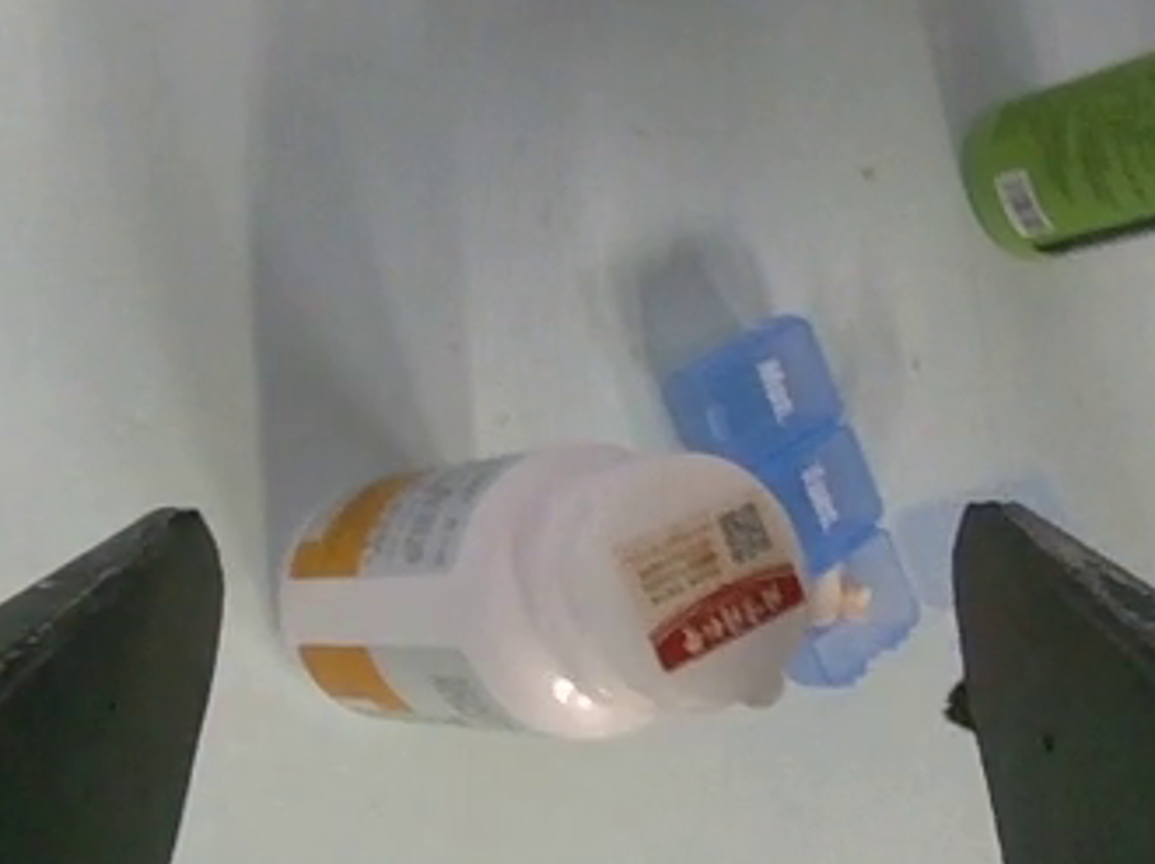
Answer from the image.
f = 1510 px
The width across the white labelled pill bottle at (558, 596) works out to 4.6 cm.
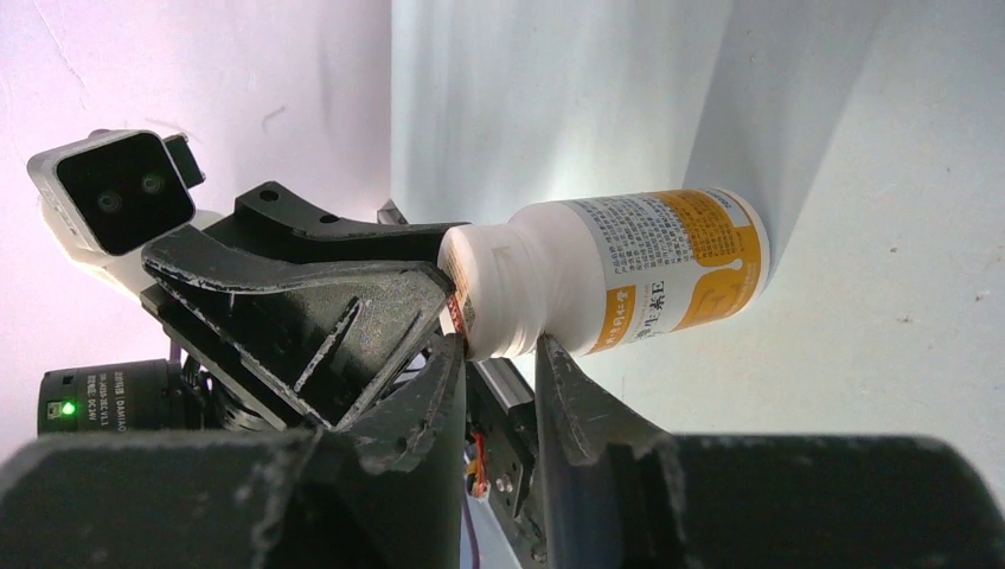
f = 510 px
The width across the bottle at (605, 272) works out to 4.6 cm.
